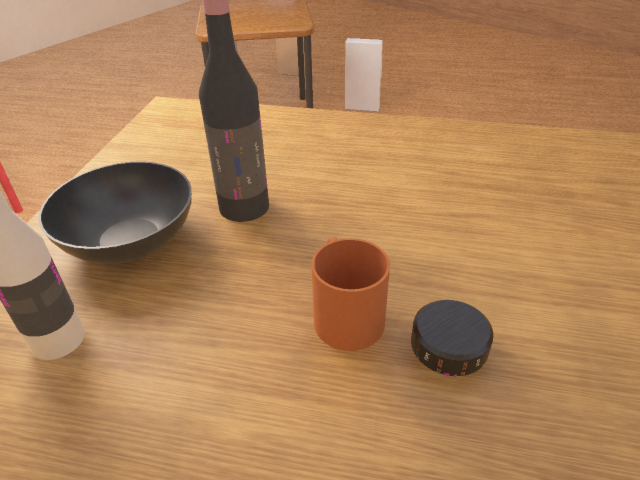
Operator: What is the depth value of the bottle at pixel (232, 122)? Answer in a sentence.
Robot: The distance between the camera and the bottle at pixel (232, 122) comes out to 672 millimetres.
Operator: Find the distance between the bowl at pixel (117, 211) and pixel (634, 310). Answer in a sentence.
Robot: The straight-line distance between the bowl at pixel (117, 211) and pixel (634, 310) is 701 millimetres.
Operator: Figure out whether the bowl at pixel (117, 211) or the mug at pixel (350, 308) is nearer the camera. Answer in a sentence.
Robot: Comparing the mug at pixel (350, 308) with the bowl at pixel (117, 211), the nearer to the camera is the mug.
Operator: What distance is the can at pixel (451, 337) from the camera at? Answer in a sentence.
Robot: In camera coordinates, the can at pixel (451, 337) has a depth of 557 millimetres.
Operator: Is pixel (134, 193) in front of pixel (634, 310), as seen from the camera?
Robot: No.
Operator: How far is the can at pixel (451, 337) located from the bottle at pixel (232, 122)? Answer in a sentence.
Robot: The straight-line distance between the can at pixel (451, 337) and the bottle at pixel (232, 122) is 373 millimetres.
